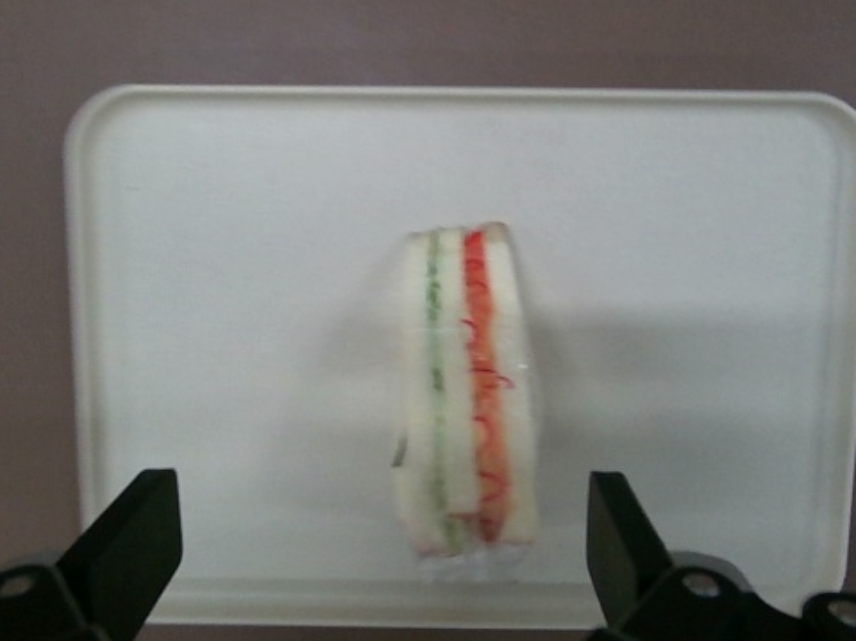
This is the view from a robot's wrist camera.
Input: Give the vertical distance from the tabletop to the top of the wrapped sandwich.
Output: It reaches 66 millimeters.
